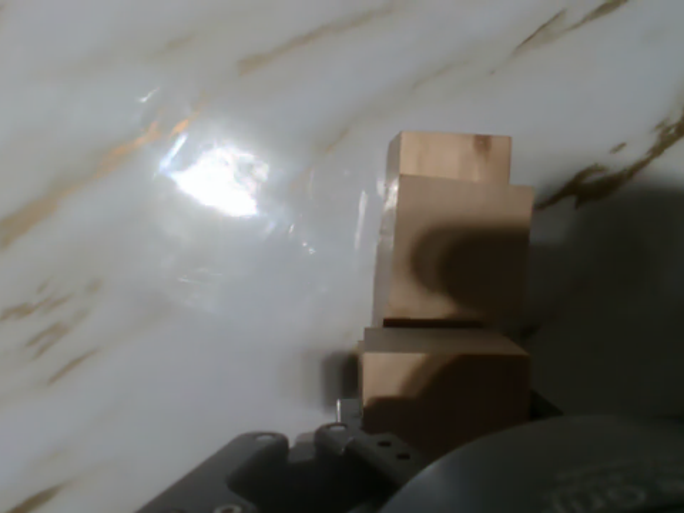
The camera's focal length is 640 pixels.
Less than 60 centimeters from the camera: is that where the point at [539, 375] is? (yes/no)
yes
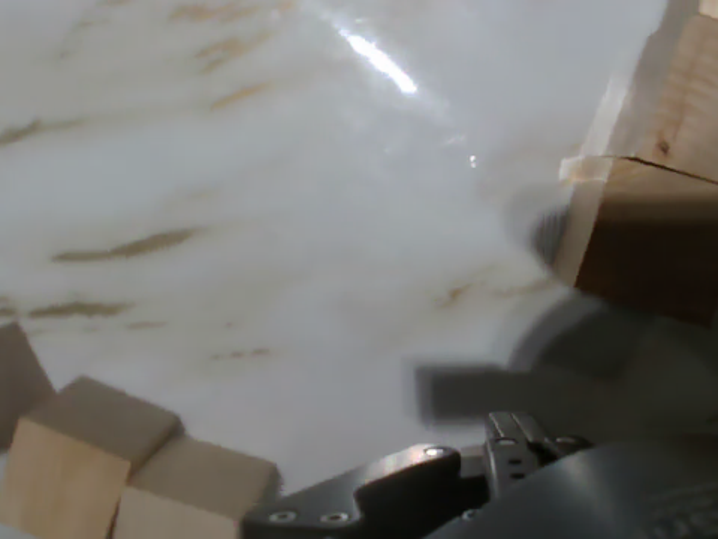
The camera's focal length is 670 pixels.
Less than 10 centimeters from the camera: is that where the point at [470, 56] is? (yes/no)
no
